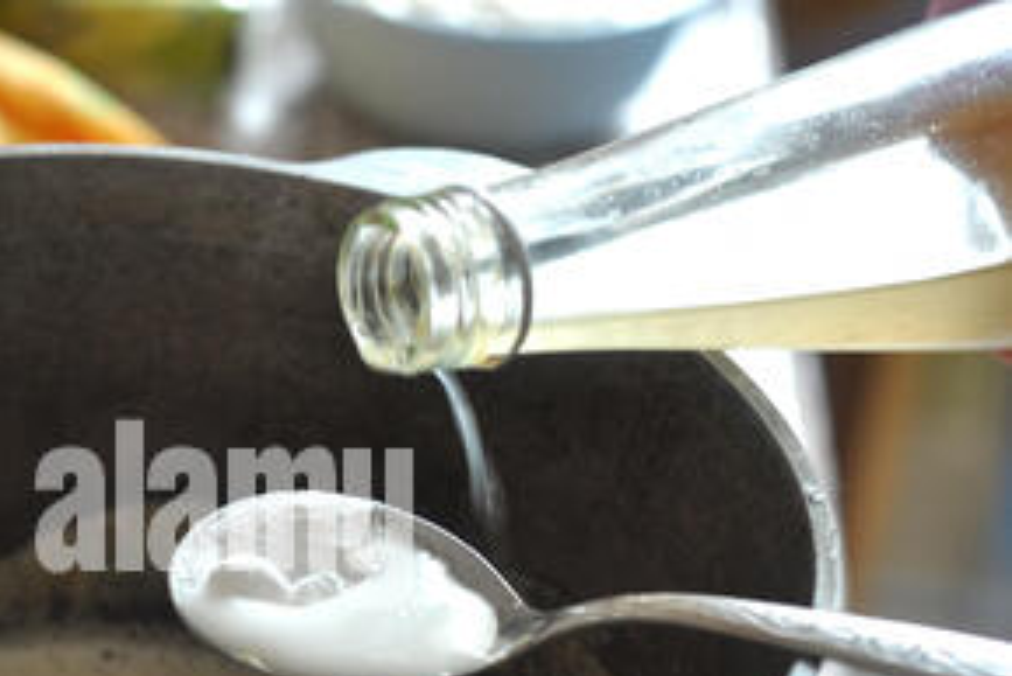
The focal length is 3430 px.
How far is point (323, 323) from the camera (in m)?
0.582
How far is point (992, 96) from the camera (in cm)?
54.5
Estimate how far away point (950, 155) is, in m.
0.544
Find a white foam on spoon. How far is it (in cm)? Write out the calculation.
Location: (327, 593)
Endpoints: (176, 555), (495, 639)
Size in the image = sqrt((495 - 176)^2 + (639 - 555)^2) = 330 px
Physical size ≈ 5.3 cm
Depth = focal length * physical size / size in the image = 3430 * 5.3 / 330 = 55.1 cm
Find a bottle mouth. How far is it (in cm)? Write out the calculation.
Location: (432, 285)
Endpoints: (341, 264), (527, 302)
Size in the image = sqrt((527 - 341)^2 + (302 - 264)^2) = 190 px
Physical size ≈ 2.9 cm
Depth = focal length * physical size / size in the image = 3430 * 2.9 / 190 = 52.4 cm
